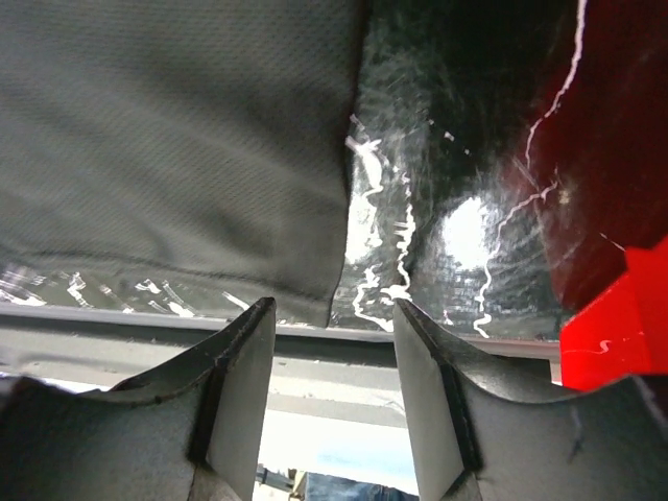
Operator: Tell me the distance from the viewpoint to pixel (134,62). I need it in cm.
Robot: The depth is 8.9 centimetres.
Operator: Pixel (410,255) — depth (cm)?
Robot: That's 13.1 centimetres.
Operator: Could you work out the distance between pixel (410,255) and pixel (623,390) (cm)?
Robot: About 9.6 centimetres.
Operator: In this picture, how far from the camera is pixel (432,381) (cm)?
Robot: Roughly 9.0 centimetres.
